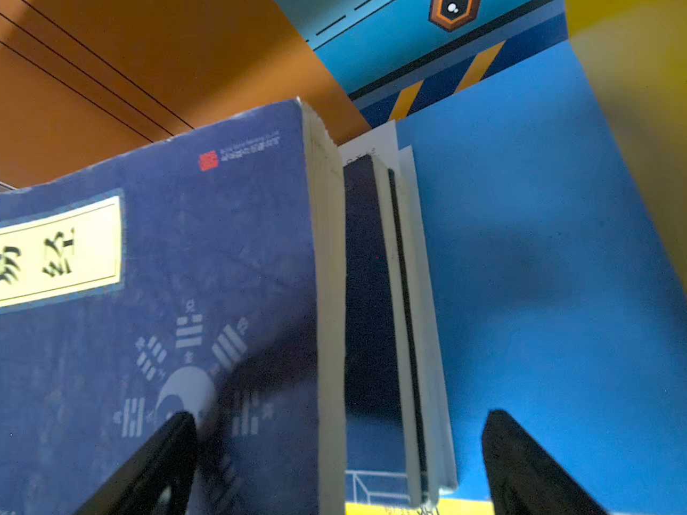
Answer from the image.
1. Which direction in the picture, right or left, would the navy book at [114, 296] travel if it were pushed directly toward the gripper?
right
2. Is the horizontal gap from the navy book to the left edge bigger than half the image width?
no
